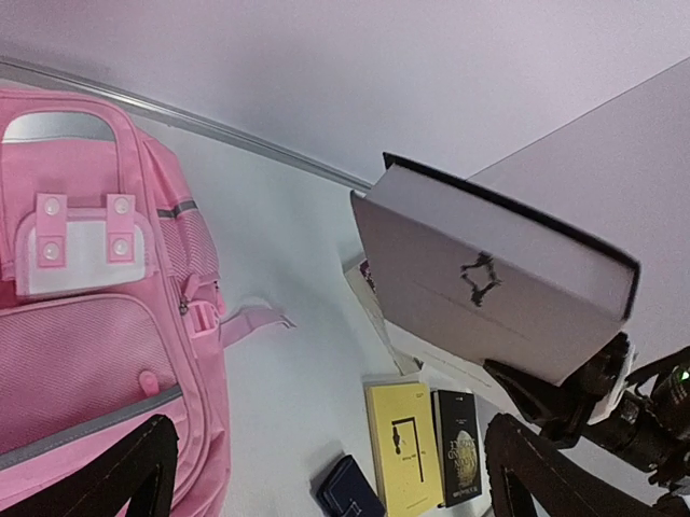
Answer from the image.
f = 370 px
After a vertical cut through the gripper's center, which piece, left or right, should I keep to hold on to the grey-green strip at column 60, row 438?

Left

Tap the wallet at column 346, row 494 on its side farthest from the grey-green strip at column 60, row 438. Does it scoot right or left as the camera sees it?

Left

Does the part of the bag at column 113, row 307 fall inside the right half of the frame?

No

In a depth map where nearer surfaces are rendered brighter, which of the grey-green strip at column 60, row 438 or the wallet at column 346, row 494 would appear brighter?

The grey-green strip

